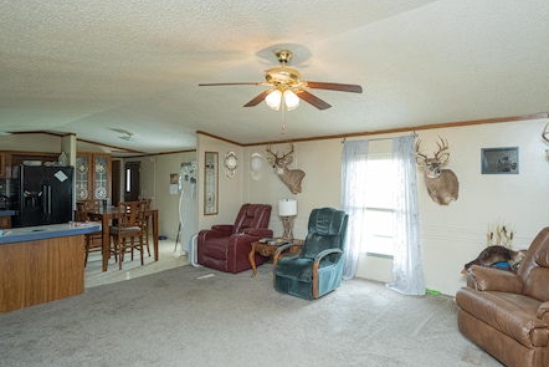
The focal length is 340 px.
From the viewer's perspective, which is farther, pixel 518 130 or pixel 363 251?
pixel 363 251

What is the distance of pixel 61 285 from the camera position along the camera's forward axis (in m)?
4.80

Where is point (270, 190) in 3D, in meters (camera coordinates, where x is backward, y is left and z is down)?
(-6.74, 0.04, 0.13)

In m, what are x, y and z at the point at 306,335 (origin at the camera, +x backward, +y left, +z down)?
(-3.43, -0.34, 1.47)

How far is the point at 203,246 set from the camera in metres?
6.22

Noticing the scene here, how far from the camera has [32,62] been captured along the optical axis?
107 inches

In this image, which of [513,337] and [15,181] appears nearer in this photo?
[513,337]

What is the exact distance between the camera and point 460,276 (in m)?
4.22

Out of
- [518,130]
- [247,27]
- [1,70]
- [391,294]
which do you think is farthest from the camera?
[391,294]

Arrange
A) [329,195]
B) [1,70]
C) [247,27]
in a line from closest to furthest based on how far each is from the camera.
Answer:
[247,27] < [1,70] < [329,195]

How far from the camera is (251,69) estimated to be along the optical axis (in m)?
3.29

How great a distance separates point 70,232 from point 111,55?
117 inches

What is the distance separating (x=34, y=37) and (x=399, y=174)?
13.5ft

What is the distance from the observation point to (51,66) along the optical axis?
9.29ft

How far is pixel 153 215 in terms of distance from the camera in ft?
22.8

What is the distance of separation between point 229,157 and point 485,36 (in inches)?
211

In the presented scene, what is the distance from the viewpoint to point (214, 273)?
5.88m

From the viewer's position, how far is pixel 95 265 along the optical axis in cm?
659

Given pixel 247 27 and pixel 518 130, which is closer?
pixel 247 27

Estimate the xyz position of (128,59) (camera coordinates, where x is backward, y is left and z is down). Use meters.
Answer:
(-2.76, 1.12, -0.98)

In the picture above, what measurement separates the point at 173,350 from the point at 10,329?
1.86 m

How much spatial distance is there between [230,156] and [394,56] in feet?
15.4

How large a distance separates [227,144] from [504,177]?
16.2 ft
